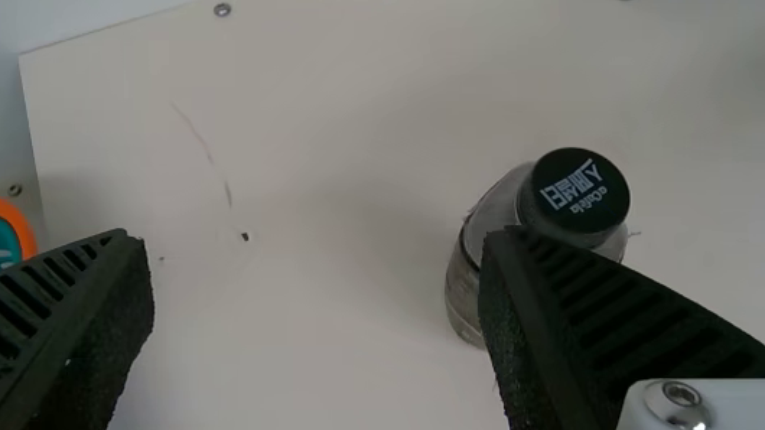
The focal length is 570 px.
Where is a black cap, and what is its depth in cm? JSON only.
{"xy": [573, 201], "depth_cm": 21.2}
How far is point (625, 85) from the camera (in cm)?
43.5
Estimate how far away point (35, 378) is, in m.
0.077
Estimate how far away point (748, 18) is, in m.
0.462
